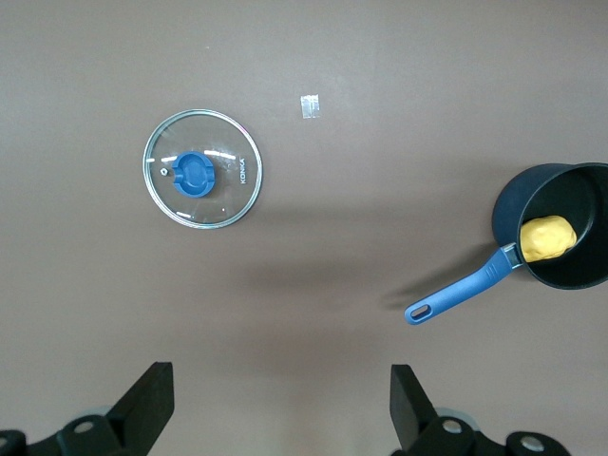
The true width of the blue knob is 53 mm.
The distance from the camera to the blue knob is 491 mm.
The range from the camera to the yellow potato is 512 mm.
